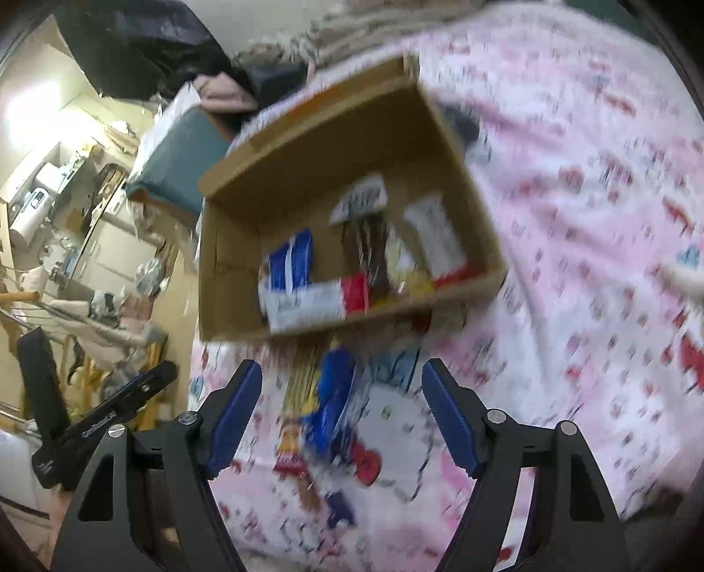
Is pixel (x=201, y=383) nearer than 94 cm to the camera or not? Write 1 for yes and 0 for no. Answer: 1
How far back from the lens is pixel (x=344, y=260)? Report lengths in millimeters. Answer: Approximately 297 mm
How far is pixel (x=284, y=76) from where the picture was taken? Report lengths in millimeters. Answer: Approximately 693 mm
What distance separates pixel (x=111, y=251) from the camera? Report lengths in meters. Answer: Approximately 1.859 m
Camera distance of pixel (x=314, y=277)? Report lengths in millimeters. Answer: Approximately 313 mm
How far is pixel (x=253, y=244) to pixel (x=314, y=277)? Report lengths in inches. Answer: Approximately 4.5 in
